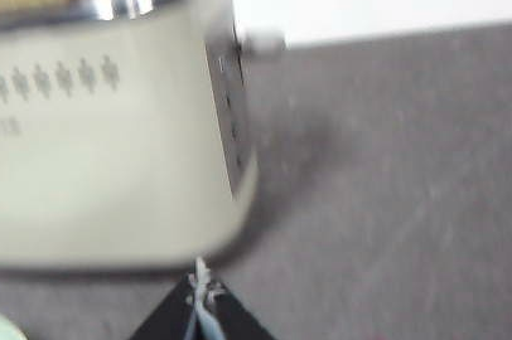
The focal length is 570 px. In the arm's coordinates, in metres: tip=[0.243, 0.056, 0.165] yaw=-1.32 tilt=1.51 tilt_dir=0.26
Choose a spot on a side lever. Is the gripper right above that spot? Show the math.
Side lever: at (265, 38)
Going straight down, the gripper lands: below the image
Error right in the image ~ 0.043 m
Error up in the image ~ 0.272 m
Image right, in the arm's axes = (cos(yaw), sin(yaw)) = (cos(-1.32), sin(-1.32)) = (0.248, -0.969)
Image up, in the arm's axes = (-sin(yaw), cos(yaw)) = (0.969, 0.248)
Move = error right * image right + error up * image up = 0.043 * (0.248, -0.969) + 0.272 * (0.969, 0.248) = (0.274, 0.026) m
Goal = tip + move = (0.243, 0.056) + (0.274, 0.026) = (0.517, 0.082) m
Length of the move = sqrt(0.274**2 + 0.026**2) = 0.275 m
Lined up (within 0.02 m)? 0.275 >= 0.02, so no
